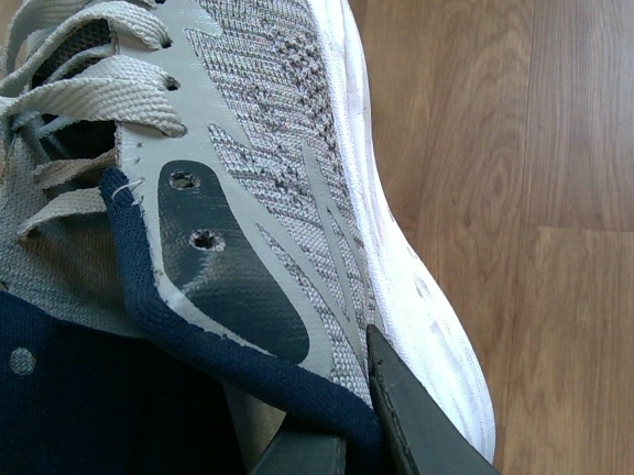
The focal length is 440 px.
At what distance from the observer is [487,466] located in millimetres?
61

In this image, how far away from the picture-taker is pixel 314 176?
9.8cm

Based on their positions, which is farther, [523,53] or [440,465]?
[523,53]

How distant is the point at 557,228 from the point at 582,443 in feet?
0.701

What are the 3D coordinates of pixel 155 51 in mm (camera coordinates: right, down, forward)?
(-37, -43, 100)

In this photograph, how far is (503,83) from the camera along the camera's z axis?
51.5 cm

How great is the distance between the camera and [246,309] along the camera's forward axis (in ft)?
0.221

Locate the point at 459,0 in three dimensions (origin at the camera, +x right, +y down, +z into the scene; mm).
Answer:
(184, -306, 563)

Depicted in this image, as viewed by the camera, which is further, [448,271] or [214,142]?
[448,271]

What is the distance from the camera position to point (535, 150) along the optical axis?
48.5 cm

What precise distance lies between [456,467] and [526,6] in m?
0.614

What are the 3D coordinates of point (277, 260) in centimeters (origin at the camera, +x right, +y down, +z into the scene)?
(-0.7, 0.4, 7.6)

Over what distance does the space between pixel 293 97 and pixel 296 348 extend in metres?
0.065

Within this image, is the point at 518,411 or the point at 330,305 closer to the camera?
the point at 330,305

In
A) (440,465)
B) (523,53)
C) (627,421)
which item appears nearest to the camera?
(440,465)

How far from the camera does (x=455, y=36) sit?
551 millimetres

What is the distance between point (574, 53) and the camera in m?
0.497

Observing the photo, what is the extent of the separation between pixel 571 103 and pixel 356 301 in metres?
0.510

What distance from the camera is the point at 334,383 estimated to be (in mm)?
69

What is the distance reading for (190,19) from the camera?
109 mm

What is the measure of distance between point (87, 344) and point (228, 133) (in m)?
0.064

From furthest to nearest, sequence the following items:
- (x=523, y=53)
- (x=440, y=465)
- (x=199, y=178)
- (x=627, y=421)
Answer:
(x=523, y=53), (x=627, y=421), (x=199, y=178), (x=440, y=465)

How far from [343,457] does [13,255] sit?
0.093m
